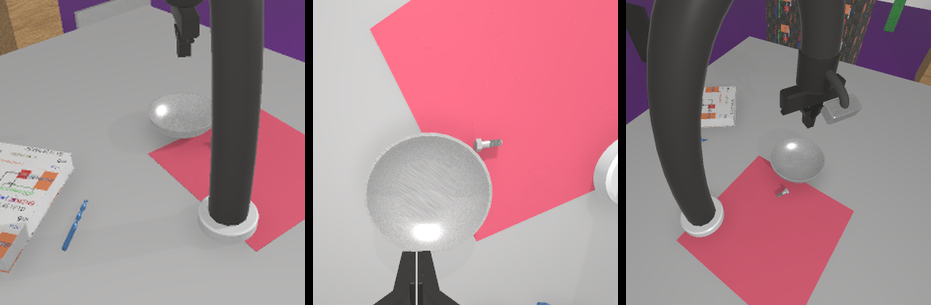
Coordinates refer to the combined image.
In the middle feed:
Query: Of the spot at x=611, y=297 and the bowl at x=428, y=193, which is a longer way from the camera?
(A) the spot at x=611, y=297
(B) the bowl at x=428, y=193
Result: A
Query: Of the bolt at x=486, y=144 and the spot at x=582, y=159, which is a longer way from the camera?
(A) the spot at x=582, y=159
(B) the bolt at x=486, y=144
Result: A
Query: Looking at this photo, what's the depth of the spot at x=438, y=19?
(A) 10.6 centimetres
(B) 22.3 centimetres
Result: B
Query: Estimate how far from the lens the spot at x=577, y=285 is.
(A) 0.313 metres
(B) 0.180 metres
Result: A
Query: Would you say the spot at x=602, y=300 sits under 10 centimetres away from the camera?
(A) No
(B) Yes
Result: A
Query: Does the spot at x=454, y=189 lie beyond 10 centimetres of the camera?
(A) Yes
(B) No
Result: A
